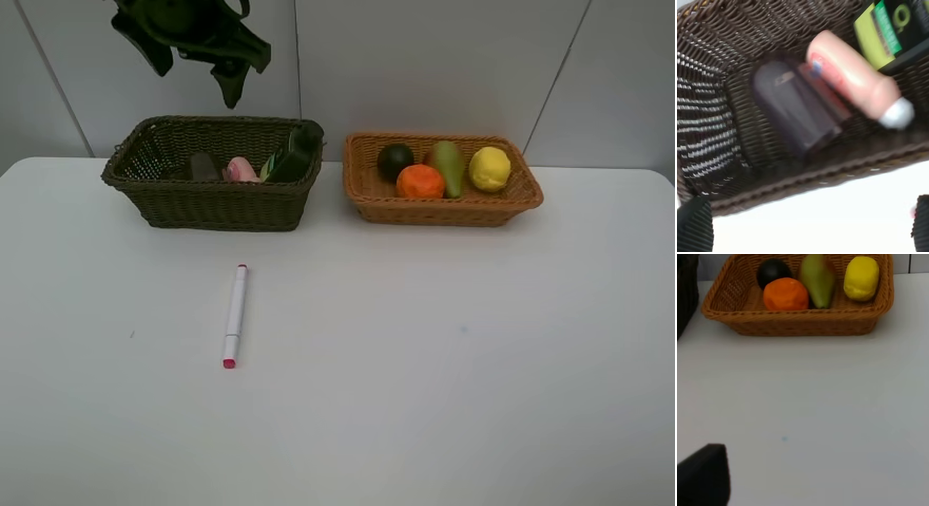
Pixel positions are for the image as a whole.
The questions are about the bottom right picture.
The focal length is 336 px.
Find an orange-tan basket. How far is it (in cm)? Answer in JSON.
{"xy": [803, 322], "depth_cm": 51.4}
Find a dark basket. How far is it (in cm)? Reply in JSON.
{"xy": [684, 283], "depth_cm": 55.2}
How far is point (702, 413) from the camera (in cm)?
46.9
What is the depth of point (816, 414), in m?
0.455
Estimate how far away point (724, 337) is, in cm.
57.3
